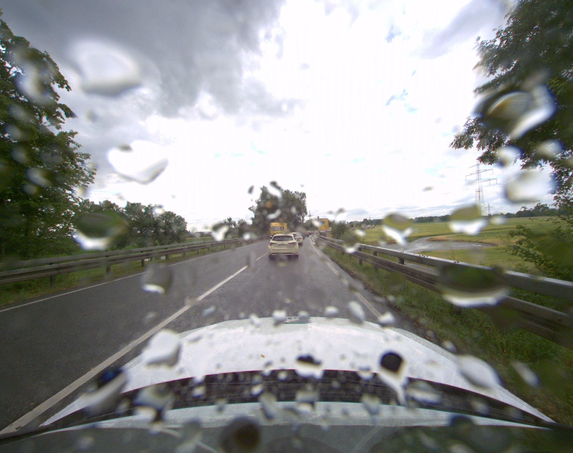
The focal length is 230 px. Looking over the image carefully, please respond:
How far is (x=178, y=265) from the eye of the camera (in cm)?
1092

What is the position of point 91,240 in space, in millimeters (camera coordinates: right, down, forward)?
(-49021, 3429, 58169)

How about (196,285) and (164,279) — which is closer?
(196,285)

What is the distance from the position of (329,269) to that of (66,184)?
11.9 meters

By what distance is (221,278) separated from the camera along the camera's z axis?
7.58m

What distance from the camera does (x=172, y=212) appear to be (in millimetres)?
46544

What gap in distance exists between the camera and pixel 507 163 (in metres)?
6.54

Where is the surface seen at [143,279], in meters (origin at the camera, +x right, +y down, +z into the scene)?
(-4.85, 1.79, 7.80)

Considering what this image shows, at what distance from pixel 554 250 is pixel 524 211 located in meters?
0.87

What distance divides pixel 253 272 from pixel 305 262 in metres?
3.27

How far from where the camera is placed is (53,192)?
27.4 ft

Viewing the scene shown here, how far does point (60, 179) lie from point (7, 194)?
178cm

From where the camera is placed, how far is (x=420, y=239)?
72.3 metres

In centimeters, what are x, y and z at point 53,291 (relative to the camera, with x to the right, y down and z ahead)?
(-643, 179, 637)

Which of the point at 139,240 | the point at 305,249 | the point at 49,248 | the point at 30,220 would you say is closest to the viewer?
the point at 30,220

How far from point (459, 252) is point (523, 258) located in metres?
38.2

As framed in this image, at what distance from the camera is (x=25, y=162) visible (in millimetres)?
7488

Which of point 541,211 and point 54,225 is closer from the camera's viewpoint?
point 541,211

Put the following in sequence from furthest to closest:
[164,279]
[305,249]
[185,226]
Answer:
[185,226]
[305,249]
[164,279]

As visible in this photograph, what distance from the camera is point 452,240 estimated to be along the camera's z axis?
2560 inches

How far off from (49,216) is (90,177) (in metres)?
5.62

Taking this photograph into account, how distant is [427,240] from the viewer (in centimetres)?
7008

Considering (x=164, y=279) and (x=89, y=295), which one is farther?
(x=164, y=279)
